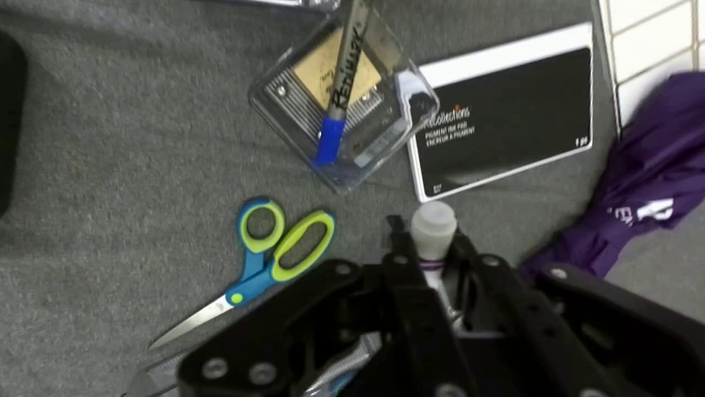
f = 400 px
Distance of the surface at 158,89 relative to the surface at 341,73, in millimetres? approximately 144 millimetres
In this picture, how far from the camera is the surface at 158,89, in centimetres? approximately 31 centimetres
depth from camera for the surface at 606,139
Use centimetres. approximately 44 centimetres
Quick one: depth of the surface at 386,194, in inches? approximately 15 inches
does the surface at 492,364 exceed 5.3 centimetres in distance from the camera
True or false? true
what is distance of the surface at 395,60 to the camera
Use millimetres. approximately 332 millimetres
